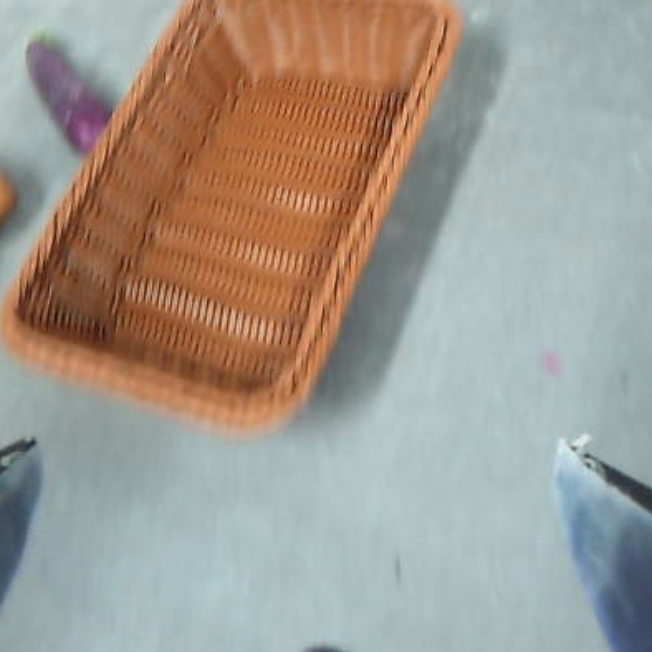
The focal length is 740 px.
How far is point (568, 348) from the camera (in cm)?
39.5
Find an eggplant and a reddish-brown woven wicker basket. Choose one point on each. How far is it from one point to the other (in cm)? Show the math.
Eggplant: at (80, 111), depth: about 50.2 cm
Reddish-brown woven wicker basket: at (187, 280), depth: about 46.2 cm
Offset in the image plane: about 13.9 cm
Depth offset = 50.2 - 46.2 = 4.0 cm
Distance = sqrt(offset in the image plane^2 + depth offset^2) = sqrt(13.9^2 + 4.0^2) = 14.5 cm
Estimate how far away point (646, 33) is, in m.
0.48
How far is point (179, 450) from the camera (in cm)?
41.9
